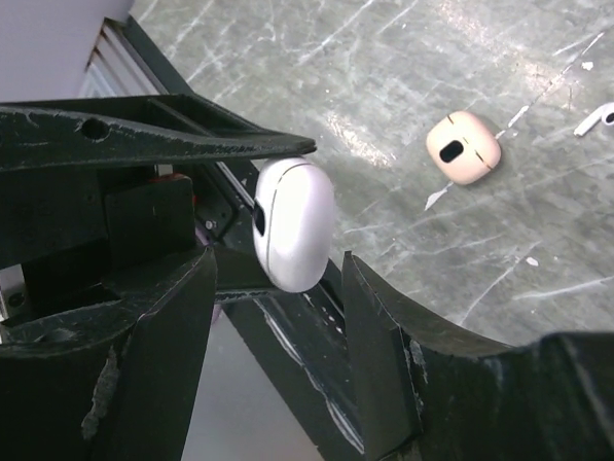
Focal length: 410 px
The straight-line distance between the gripper tips and the beige case at [462, 146] is 21.6 centimetres.
